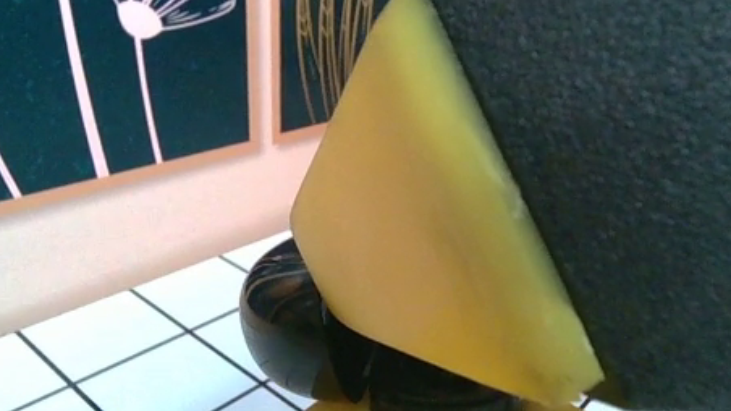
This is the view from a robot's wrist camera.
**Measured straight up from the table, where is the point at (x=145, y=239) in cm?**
Its height is 3.8 cm.

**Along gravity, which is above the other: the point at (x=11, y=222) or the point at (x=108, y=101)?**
The point at (x=108, y=101) is higher.

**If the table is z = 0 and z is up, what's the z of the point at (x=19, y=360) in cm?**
Its height is 0.0 cm.

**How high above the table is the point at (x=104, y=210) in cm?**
It's 7.8 cm up.

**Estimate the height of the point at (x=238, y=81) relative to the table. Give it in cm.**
It's 17.8 cm up.

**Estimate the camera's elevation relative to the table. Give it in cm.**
It's 33.4 cm up.

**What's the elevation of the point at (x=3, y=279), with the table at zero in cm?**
Its height is 4.4 cm.

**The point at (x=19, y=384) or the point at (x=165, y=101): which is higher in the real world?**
The point at (x=165, y=101) is higher.

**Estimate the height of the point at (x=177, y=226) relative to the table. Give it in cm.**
It's 4.0 cm up.

